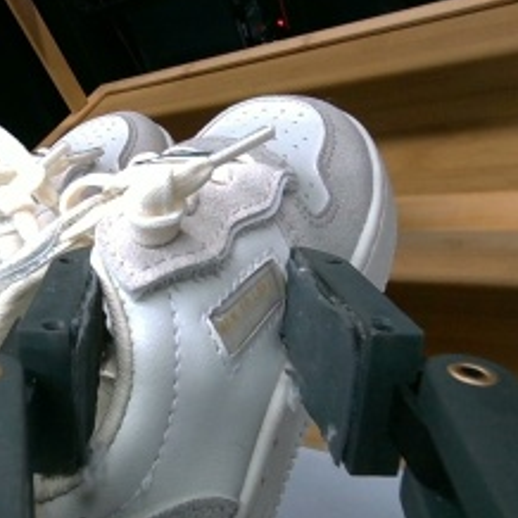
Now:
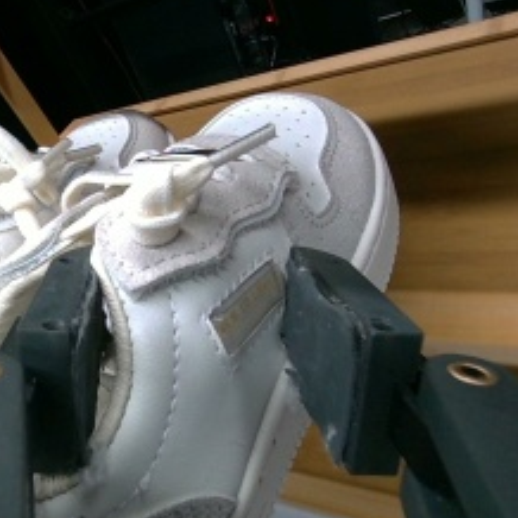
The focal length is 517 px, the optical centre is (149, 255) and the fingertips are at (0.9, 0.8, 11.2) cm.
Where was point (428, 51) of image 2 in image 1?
[449, 13]
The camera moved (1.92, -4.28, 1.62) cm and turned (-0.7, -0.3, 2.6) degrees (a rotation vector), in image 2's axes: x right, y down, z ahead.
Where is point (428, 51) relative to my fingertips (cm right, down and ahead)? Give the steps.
Match in image 1: (449, 13)
Lens distortion: small
Corrected for the turn = (449, 13) rotated by (0.7, 0.3, -2.6) degrees = (443, -9)
Parallax in y = -9 - 51 = -60 px
Pixels from centre = -9 - 255 = -264 px
Depth = (focal length * move down - pixels from centre * move ahead) / parallax = (517 * (-4.28) - (-264) * 1.62) / (-60) = (-2212.76 - (-427.68)) / (-60) = -1785.08 / (-60) = 29.8 cm
Right of the camera ~ 16.3 cm
Down from the camera ~ -11.9 cm
From the fingertips = (right, down, depth) - fingertips = (16.3, -11.9, 29.8) - (0.9, 0.8, 11.2) = (15.4, -12.7, 18.6) cm
Between the fingers? no
